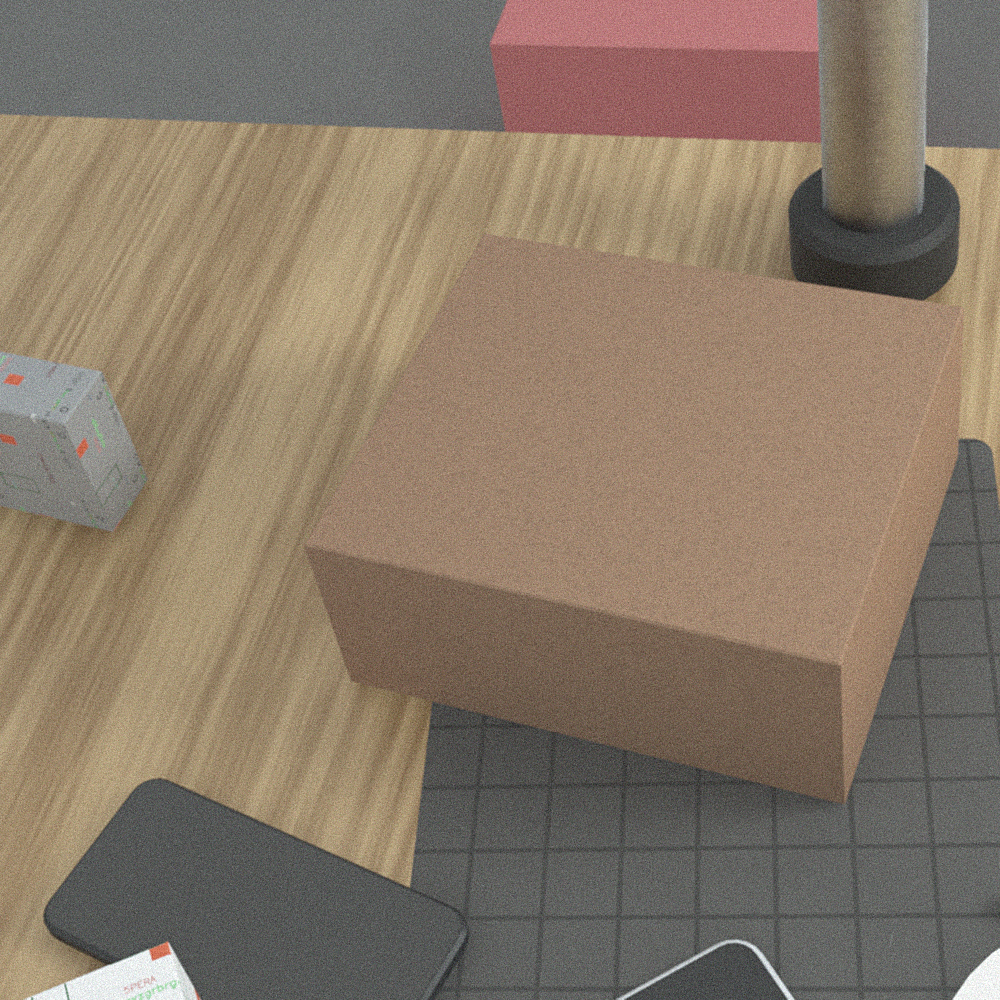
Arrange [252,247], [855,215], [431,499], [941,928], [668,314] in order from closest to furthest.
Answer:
[941,928] < [431,499] < [668,314] < [855,215] < [252,247]

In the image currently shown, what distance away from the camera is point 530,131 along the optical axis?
6.697ft

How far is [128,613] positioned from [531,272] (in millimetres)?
213

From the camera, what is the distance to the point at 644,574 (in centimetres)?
64.6

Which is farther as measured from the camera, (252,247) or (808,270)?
(252,247)

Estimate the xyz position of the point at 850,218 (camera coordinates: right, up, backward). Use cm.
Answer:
(14.8, 11.9, -81.0)

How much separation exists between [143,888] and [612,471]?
222 millimetres

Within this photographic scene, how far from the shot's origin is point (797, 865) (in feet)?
2.162

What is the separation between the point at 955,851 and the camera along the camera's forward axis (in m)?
0.654

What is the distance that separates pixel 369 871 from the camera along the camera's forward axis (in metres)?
0.674

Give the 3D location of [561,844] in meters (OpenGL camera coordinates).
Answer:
(0.022, -0.121, -0.678)

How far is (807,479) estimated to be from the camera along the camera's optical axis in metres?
0.664

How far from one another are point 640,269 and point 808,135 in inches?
50.00

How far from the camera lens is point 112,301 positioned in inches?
35.85

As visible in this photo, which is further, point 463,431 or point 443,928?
point 463,431

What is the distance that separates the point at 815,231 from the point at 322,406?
0.226 metres

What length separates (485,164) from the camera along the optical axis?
0.937 meters
